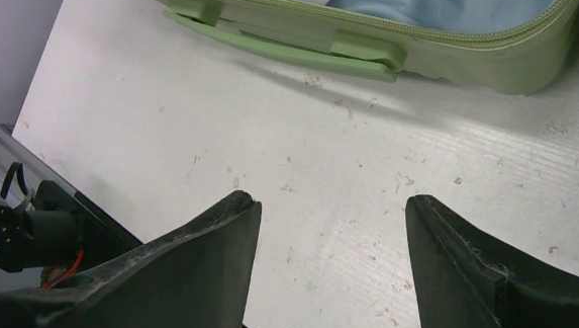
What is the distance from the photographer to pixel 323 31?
0.273 metres

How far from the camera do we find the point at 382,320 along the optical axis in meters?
0.334

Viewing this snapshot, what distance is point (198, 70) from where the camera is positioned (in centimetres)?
48.5

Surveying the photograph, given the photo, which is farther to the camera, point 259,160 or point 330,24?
point 259,160

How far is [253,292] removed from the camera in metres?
0.406

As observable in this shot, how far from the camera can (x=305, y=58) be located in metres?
0.289

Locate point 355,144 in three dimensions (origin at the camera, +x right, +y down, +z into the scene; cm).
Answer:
(5.6, -1.7, 36.6)

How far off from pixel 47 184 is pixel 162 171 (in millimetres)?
200

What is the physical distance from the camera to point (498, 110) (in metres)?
0.302

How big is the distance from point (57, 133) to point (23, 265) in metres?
0.205

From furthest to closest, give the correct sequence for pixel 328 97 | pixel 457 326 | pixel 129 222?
pixel 129 222
pixel 328 97
pixel 457 326

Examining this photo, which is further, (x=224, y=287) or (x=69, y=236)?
(x=69, y=236)

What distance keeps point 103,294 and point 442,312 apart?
7.2 cm

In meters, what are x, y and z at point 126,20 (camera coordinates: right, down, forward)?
(-0.203, -0.181, 0.572)

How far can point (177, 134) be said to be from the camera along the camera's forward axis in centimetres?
49.0

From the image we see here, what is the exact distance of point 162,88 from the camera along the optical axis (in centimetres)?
51.5

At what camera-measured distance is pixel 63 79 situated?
636 mm

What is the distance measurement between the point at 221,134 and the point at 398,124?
189mm

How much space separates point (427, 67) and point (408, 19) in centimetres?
5.4

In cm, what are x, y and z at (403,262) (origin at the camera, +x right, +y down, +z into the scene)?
(8.8, 7.5, 33.0)

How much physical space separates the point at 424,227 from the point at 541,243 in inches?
8.21

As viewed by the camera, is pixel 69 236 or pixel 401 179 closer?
pixel 401 179

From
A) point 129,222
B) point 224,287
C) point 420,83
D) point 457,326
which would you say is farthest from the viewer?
point 129,222
